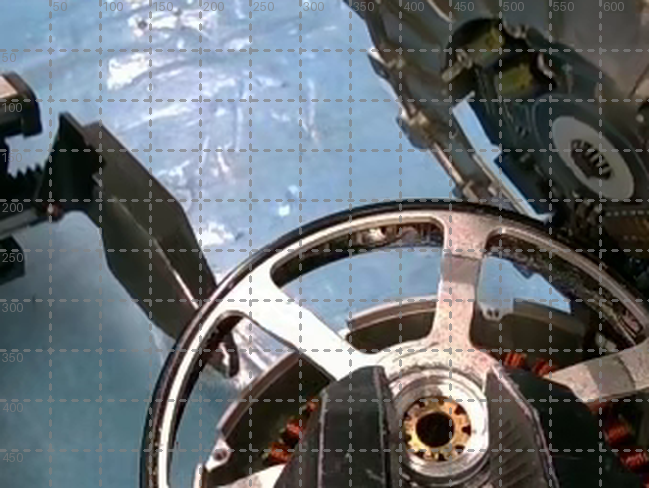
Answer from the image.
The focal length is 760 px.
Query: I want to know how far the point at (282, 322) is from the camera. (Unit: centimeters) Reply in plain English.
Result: Roughly 11.3 cm.
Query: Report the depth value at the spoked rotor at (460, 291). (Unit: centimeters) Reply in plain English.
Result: 11.0 cm.
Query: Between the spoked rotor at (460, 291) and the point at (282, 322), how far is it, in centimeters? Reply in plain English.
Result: That's roughly 2.7 cm.
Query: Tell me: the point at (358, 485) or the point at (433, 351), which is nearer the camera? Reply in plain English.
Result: That would be the point at (358, 485).
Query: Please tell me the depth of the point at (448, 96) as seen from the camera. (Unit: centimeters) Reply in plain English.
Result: 13.6 cm or so.
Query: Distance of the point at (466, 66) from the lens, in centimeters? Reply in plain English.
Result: About 13.0 cm.
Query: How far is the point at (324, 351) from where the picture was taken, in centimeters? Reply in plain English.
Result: Somewhere near 10.9 cm.
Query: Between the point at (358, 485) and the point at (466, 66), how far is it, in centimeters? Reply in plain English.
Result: Estimated: 8.3 cm.
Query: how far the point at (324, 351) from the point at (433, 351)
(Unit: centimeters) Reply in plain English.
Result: Just about 1.6 cm.
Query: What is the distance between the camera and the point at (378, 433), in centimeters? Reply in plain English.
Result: About 7.6 cm.
